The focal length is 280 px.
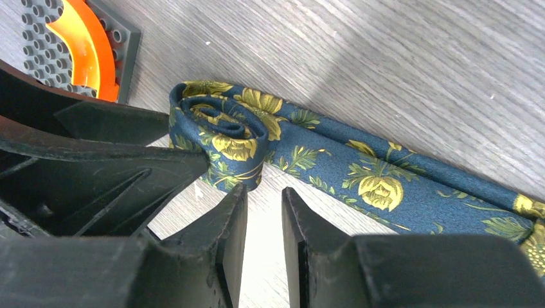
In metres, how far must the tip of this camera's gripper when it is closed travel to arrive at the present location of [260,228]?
0.094

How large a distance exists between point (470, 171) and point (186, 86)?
175 mm

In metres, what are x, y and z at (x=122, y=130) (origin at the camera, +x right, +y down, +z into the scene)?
(-0.101, -0.019, 0.191)

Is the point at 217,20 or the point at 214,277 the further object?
the point at 217,20

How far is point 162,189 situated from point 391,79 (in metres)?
0.140

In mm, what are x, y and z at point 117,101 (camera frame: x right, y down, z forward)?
(-133, -49, 241)

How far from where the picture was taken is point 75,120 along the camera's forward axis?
172mm

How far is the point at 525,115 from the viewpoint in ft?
0.427

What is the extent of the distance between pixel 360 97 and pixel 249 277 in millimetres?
195

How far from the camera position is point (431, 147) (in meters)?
0.153

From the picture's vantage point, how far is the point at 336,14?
0.492 feet

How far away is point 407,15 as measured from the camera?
136 millimetres

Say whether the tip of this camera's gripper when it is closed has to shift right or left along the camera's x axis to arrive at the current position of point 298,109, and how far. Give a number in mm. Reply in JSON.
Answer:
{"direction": "right", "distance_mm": 22}

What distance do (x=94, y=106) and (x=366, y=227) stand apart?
0.639ft

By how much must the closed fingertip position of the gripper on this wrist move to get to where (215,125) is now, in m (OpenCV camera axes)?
(-0.029, -0.037, 0.015)

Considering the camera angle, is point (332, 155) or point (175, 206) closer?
point (332, 155)

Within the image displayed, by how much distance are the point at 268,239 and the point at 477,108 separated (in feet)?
0.559

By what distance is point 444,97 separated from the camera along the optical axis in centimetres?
14.2

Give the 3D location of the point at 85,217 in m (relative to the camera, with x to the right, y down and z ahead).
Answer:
(-0.088, 0.029, 0.132)

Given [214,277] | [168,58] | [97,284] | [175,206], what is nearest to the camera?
[97,284]

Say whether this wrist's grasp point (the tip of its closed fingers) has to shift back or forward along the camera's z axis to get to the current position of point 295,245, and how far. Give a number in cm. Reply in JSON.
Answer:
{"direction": "back", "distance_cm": 7.2}

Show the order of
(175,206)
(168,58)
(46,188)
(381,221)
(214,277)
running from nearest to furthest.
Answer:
(214,277) → (46,188) → (381,221) → (168,58) → (175,206)

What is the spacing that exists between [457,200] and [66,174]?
19.2 cm

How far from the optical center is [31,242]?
33 mm

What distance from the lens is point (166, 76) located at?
0.720ft

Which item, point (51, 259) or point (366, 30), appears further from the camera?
point (366, 30)

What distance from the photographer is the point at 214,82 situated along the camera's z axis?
191mm
